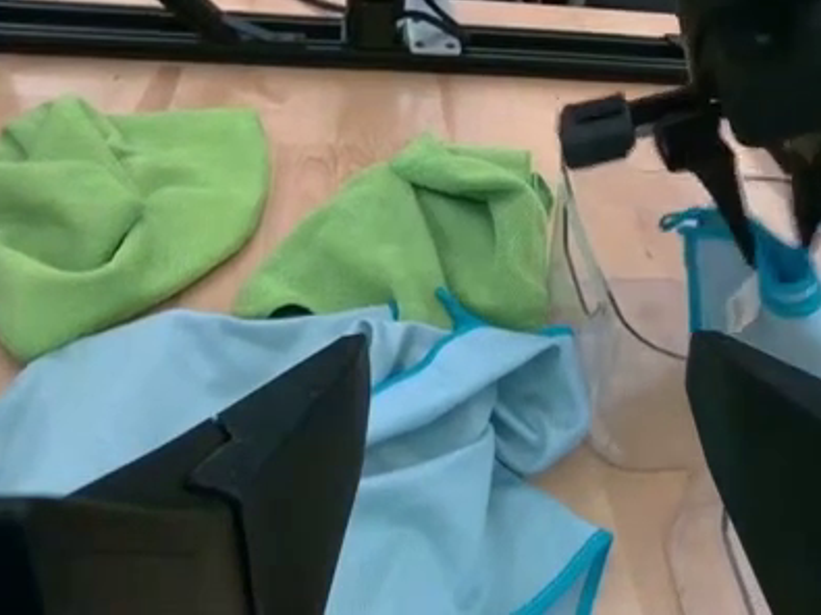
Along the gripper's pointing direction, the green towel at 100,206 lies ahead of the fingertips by 11 in.
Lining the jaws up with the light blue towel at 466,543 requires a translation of 0 in left and 7 in down.
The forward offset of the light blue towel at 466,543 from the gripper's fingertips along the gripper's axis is 5 in.
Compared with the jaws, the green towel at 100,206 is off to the left.
